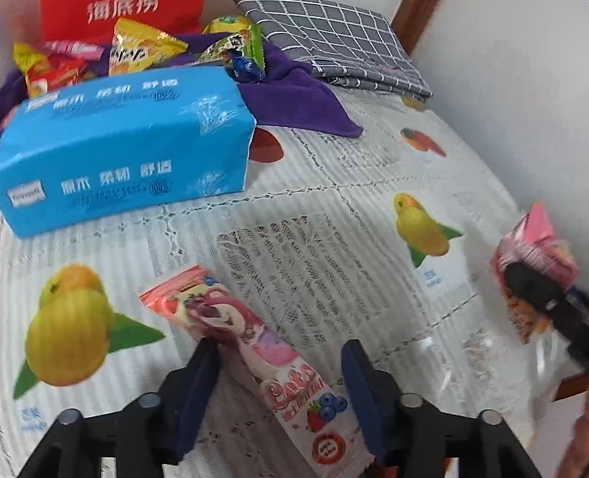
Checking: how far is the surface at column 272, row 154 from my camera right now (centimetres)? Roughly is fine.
Maybe 22 cm.
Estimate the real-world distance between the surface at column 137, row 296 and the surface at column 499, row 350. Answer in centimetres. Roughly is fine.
24 cm or so.
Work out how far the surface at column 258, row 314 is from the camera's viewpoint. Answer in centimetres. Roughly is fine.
Approximately 13 cm.
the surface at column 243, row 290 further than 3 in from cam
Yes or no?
yes
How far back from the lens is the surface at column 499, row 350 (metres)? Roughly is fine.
0.17 m, roughly.
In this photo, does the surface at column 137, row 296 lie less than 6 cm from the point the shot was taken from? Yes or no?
no
